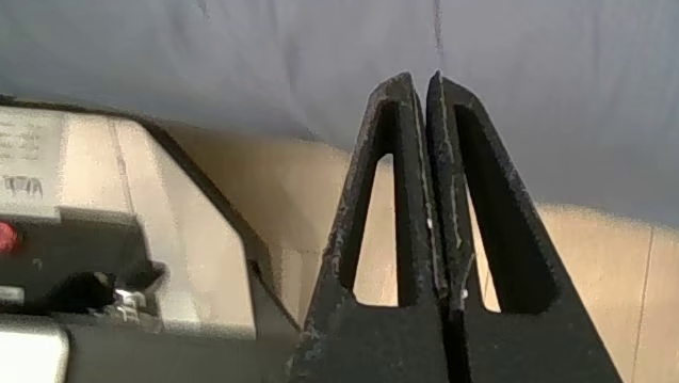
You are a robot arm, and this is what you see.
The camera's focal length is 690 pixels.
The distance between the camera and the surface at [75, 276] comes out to 69.1 centimeters.
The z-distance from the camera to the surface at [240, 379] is 40.0 centimeters.
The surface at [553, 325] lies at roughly 8.1 centimeters from the camera.
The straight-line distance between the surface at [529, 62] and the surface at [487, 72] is 2.1 centimeters.
